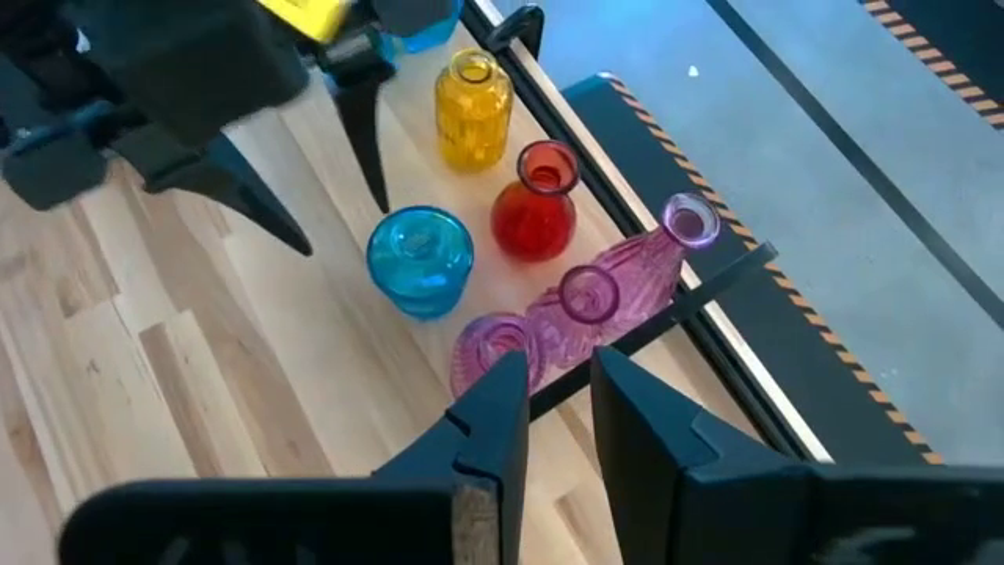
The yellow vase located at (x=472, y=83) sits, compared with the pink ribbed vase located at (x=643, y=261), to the left in the photo.
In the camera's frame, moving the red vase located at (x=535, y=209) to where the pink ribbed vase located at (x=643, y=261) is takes 6.7 centimeters right, 3.9 centimeters down and 4.5 centimeters back.
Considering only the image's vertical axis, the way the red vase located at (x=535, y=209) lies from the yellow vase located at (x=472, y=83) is down.
